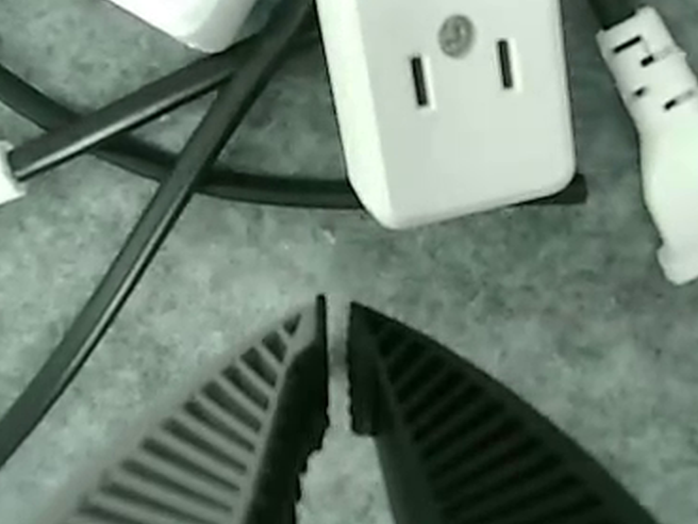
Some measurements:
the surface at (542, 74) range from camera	4.3 inches
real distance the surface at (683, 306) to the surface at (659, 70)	1.5 inches
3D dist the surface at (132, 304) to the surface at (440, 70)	2.8 inches
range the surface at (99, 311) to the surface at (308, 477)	1.8 inches
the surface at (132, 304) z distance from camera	5.9 inches
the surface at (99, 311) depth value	5.7 inches
